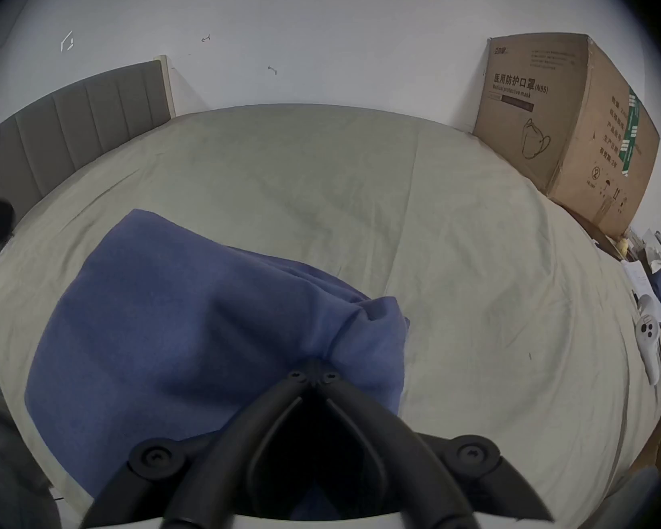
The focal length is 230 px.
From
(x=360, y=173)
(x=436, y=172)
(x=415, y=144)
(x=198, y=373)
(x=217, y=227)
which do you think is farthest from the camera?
(x=415, y=144)

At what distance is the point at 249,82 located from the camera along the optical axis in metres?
0.788

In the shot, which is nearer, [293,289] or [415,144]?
[293,289]

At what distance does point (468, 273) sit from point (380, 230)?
8.9cm

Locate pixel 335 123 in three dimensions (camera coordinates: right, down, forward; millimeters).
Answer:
(20, -366, 522)

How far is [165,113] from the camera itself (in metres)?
0.791

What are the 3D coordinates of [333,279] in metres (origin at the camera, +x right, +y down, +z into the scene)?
(0.002, 0.009, 0.146)

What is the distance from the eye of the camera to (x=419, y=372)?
0.119m

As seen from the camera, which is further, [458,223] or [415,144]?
[415,144]

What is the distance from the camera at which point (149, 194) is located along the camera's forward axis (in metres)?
0.239

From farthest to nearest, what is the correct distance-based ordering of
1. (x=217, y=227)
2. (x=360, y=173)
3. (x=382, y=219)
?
(x=360, y=173) → (x=382, y=219) → (x=217, y=227)

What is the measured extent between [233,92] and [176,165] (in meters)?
0.844

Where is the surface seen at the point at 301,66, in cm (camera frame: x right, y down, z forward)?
(-10.3, -84.5, 72.9)

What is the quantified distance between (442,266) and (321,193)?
0.483 ft

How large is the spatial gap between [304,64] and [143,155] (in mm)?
764

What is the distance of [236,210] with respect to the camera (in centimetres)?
21.4

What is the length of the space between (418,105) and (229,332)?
1.097 m

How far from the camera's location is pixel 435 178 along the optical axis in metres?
0.311

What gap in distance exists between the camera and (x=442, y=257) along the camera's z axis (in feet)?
0.618

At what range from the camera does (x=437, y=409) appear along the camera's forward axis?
10.3cm

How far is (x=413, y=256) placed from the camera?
185 mm

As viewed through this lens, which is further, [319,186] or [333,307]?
[319,186]

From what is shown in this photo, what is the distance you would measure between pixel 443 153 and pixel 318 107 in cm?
54.2
